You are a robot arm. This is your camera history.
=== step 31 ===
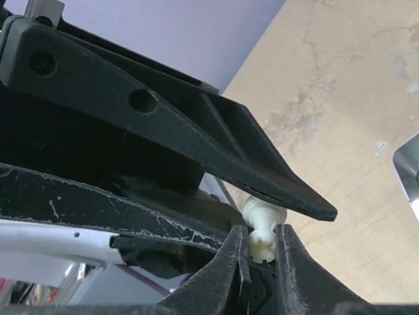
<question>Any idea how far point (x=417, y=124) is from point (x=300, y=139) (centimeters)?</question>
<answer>15.6 centimeters</answer>
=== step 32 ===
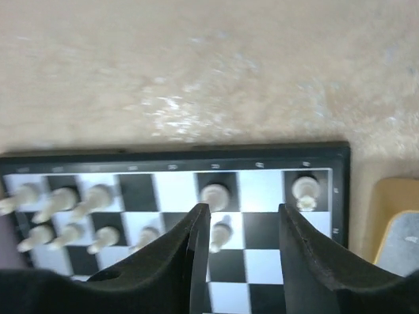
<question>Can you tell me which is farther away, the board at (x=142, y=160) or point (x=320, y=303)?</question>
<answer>The board at (x=142, y=160)</answer>
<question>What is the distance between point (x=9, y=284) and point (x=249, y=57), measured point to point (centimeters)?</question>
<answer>21.9 centimeters</answer>
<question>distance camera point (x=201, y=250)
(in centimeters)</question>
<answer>11.5 centimeters</answer>
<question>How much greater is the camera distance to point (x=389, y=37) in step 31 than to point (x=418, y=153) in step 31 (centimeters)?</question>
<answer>11.5 centimeters</answer>
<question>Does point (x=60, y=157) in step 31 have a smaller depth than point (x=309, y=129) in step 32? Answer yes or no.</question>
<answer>Yes</answer>
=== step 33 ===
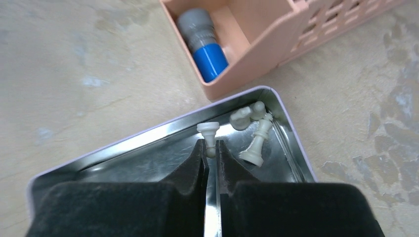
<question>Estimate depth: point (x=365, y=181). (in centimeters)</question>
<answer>18.4 centimeters</answer>
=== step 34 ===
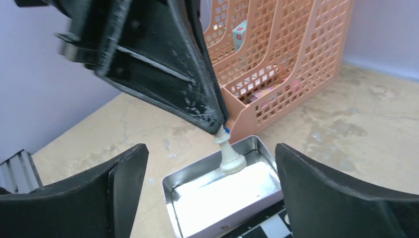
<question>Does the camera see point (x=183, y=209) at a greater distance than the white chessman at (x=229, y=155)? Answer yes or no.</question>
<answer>Yes</answer>
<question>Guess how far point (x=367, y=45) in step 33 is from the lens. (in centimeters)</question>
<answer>20.3 centimeters</answer>
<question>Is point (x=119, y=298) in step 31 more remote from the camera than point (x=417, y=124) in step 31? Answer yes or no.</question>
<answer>Yes</answer>
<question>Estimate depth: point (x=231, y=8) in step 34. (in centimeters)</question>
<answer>56.0 centimeters</answer>
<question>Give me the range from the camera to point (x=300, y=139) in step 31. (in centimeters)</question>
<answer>50.8 centimeters</answer>
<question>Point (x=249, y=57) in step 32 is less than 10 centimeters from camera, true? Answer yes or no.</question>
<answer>No</answer>
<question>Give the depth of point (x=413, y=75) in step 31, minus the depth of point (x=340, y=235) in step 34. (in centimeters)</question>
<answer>33.3 centimeters</answer>
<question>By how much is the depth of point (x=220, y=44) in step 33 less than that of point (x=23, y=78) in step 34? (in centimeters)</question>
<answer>34.0 centimeters</answer>
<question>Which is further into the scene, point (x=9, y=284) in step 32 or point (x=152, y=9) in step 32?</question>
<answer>Point (x=152, y=9) in step 32</answer>
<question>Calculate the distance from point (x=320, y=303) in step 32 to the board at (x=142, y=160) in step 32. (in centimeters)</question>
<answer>21.0 centimeters</answer>
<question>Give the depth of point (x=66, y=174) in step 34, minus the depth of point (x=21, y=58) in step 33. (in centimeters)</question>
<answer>30.3 centimeters</answer>
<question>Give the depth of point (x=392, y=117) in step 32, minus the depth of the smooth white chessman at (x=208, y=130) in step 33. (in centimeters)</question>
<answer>8.4 centimeters</answer>
